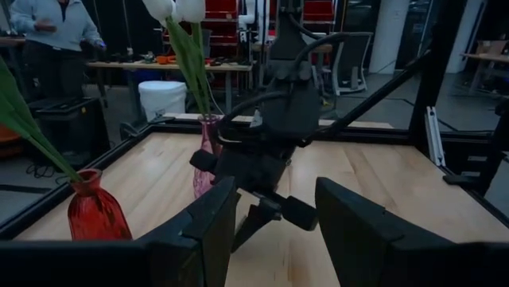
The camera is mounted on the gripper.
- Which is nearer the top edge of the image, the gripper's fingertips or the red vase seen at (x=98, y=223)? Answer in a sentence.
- The gripper's fingertips are closer to the top edge than the red vase seen at (x=98, y=223).
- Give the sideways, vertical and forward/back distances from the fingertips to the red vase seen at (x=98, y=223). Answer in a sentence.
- Move 0.21 metres to the left, 0.14 metres down and 0.17 metres forward.
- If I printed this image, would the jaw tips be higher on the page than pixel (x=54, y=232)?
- Yes.
